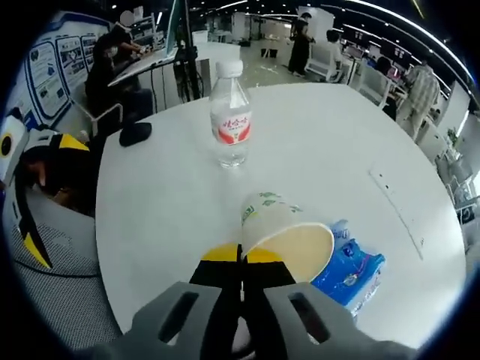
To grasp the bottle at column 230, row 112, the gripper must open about 5 cm.
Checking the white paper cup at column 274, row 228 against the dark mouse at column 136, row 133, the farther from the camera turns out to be the dark mouse.
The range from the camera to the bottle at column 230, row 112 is 19 cm.
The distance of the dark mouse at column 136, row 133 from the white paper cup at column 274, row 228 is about 38 cm.
